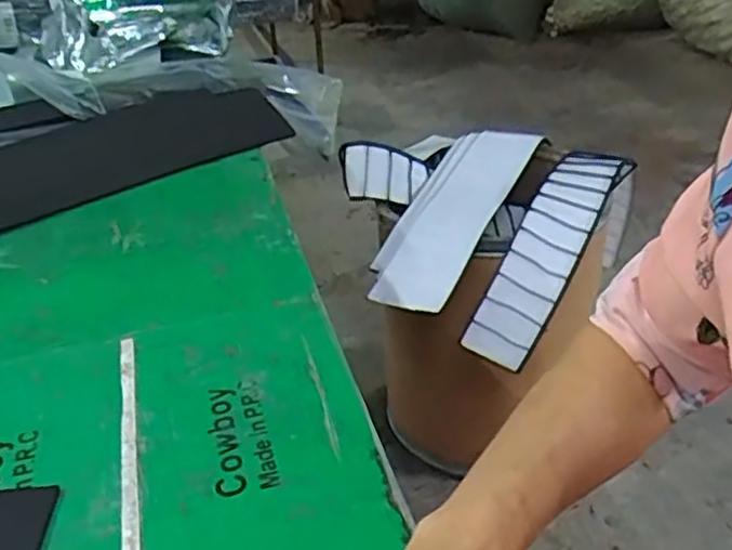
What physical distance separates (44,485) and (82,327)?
171 millimetres

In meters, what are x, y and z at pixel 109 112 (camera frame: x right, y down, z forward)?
(-0.328, -0.208, 0.943)

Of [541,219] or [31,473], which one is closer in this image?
[31,473]

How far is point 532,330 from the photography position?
102.9cm

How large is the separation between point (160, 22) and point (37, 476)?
92.3 cm

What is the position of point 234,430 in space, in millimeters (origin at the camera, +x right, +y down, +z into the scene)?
(-88, 104, 493)

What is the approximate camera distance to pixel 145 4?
1.190 meters

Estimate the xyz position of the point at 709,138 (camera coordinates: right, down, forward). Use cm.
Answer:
(117.1, -46.6, 250.7)

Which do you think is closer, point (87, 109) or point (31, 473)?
point (31, 473)

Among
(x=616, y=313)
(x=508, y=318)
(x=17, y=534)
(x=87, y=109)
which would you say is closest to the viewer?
(x=616, y=313)

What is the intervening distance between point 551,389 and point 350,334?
51.37 inches

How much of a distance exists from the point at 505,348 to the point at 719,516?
0.500 m

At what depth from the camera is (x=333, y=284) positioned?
188.7 centimetres

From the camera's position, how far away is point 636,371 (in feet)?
1.236

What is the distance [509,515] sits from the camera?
32.6 cm

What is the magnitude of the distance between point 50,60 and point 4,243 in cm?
61.4

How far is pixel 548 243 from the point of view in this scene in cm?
104.4

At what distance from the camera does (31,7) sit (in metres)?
1.315

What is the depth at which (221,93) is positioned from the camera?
1.008 meters

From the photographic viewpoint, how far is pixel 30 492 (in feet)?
1.485

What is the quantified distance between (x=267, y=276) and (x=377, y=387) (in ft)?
3.057

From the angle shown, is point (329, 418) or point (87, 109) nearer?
point (329, 418)

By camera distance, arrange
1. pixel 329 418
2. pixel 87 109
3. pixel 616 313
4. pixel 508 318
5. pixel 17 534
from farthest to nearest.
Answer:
1. pixel 508 318
2. pixel 87 109
3. pixel 329 418
4. pixel 17 534
5. pixel 616 313
